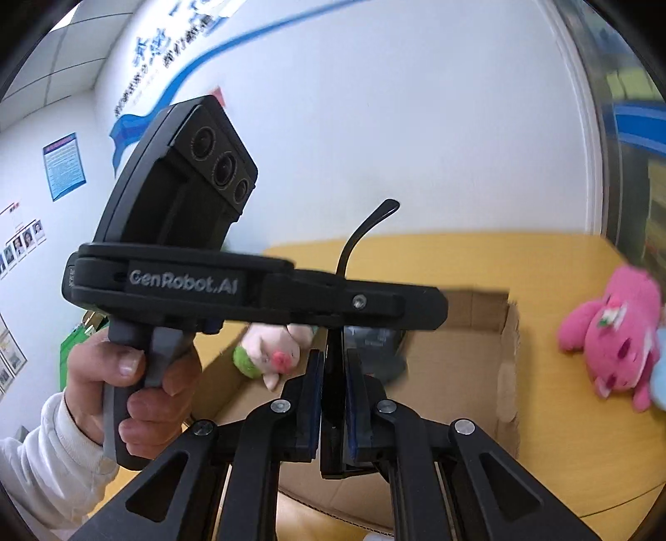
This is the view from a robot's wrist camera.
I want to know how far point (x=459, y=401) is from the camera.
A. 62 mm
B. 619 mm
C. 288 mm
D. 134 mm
C. 288 mm
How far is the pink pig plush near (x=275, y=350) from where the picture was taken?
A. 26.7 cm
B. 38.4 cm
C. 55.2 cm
B. 38.4 cm
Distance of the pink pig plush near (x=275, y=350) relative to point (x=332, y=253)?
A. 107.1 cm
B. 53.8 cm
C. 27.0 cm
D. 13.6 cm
B. 53.8 cm
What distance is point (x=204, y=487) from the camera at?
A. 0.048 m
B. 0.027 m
A. 0.048 m
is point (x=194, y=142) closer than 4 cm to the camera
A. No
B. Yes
A. No
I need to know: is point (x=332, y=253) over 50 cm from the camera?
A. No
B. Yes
B. Yes
